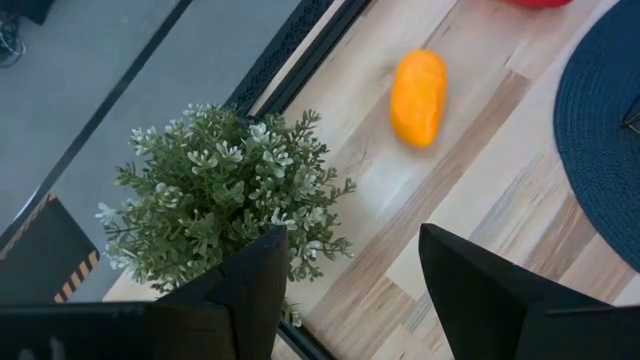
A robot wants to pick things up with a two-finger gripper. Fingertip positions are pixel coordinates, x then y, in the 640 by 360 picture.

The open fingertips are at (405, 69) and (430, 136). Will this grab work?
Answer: No

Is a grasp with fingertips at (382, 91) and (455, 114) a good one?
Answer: Yes

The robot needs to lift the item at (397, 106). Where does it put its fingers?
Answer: [[383, 101], [454, 107]]

